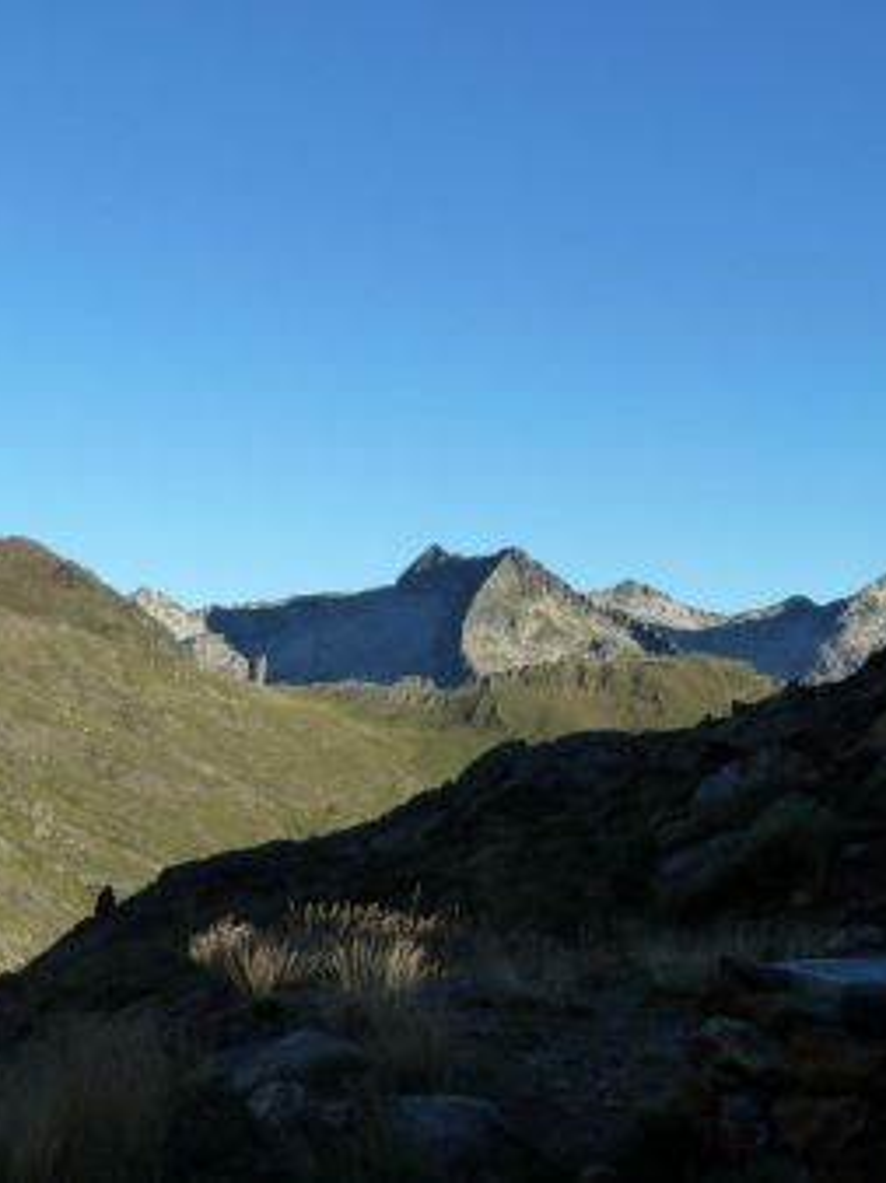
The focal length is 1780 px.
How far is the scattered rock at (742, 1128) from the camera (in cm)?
959.4
